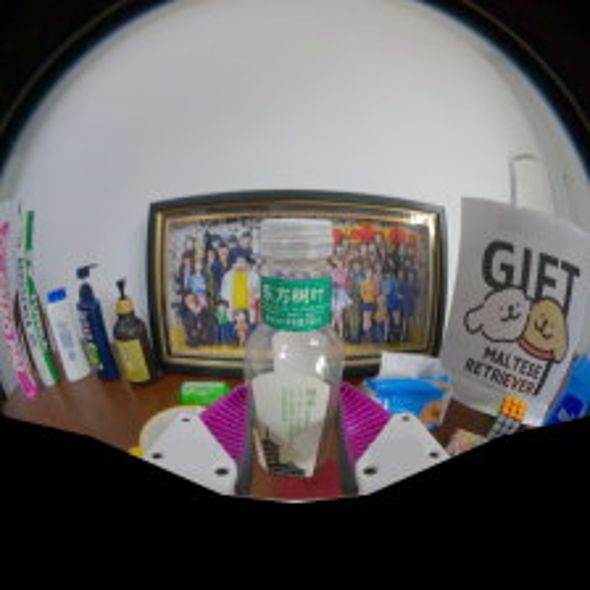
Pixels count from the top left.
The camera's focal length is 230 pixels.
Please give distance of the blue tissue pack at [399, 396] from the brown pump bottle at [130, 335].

That's roughly 0.436 m.

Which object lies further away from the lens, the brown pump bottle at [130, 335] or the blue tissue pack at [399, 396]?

That would be the brown pump bottle.

